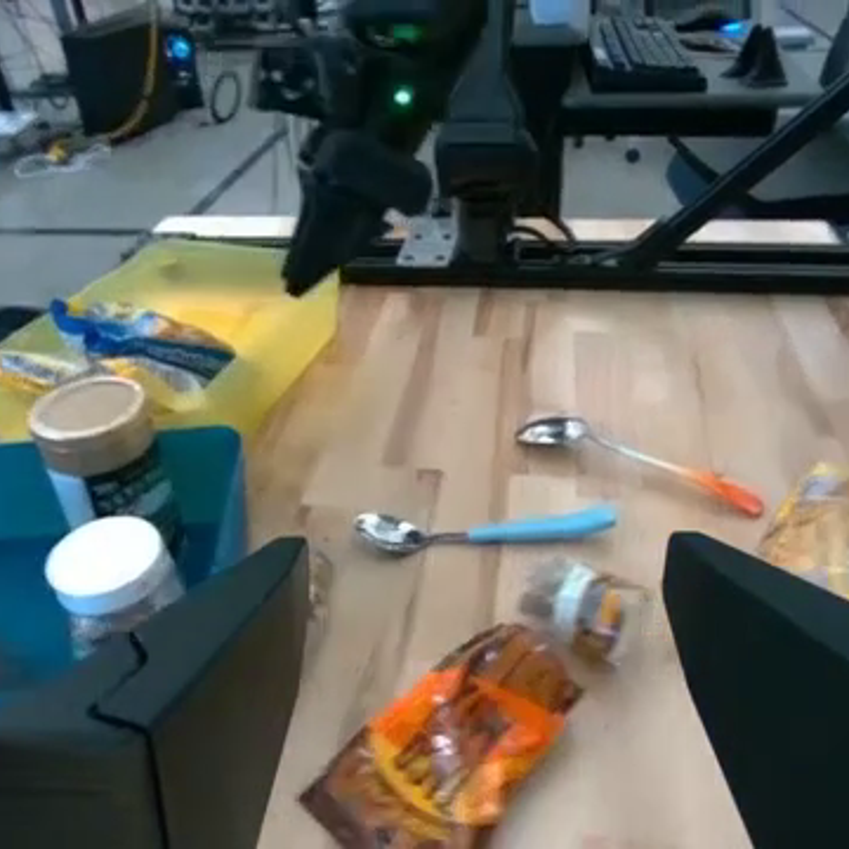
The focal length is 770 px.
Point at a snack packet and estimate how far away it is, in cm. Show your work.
Pixel: (416, 786)
Opposite edges: (396, 698), (503, 805)
Size in pixels = sqrt((503 - 396)**2 + (805 - 698)**2) = 151 px
True size ~ 6.4 cm
Distance from the camera = focal length * true size / size in pixels = 770 * 6.4 / 151 = 32.6 cm
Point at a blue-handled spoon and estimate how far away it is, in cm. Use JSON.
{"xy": [390, 534], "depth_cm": 45.3}
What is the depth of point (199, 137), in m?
4.498
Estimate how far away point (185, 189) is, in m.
3.780
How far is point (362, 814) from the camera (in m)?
0.323
